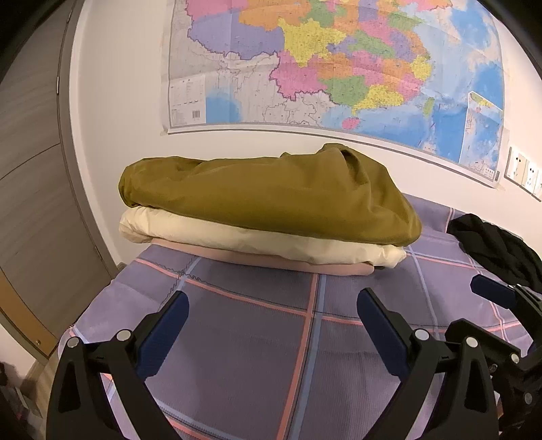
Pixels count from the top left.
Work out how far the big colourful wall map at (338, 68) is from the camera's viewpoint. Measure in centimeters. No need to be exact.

30 centimeters

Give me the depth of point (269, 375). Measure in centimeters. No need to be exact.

14 centimeters

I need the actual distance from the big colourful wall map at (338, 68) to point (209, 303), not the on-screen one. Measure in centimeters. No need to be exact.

45 centimeters

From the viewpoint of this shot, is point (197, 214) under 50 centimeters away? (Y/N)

Y

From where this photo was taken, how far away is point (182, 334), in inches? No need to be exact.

7 inches

